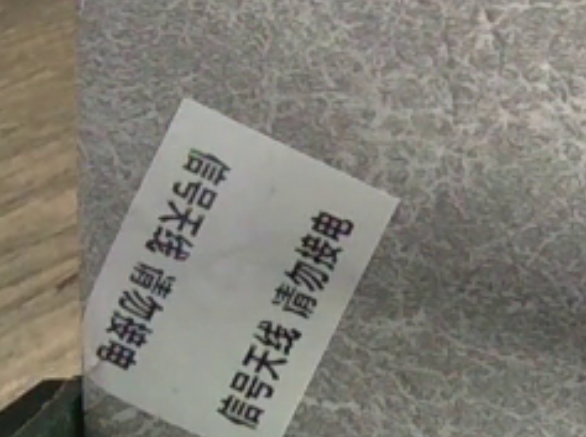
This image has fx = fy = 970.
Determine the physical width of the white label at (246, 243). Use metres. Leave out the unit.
0.02
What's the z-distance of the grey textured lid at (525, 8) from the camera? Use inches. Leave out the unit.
3
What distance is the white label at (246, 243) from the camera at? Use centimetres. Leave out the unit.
8
